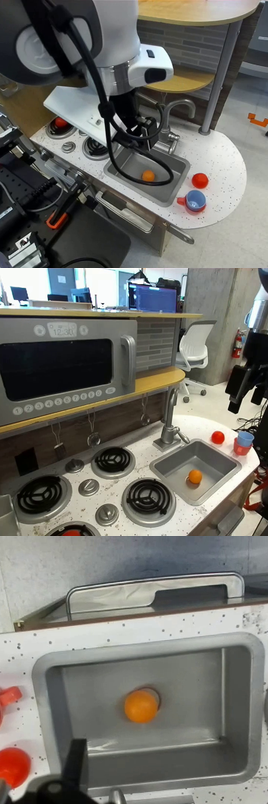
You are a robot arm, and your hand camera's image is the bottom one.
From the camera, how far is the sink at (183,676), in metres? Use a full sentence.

The depth of the sink at (183,676) is 0.460 metres.

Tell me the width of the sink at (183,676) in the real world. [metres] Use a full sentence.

The sink at (183,676) is approximately 0.253 metres in width.

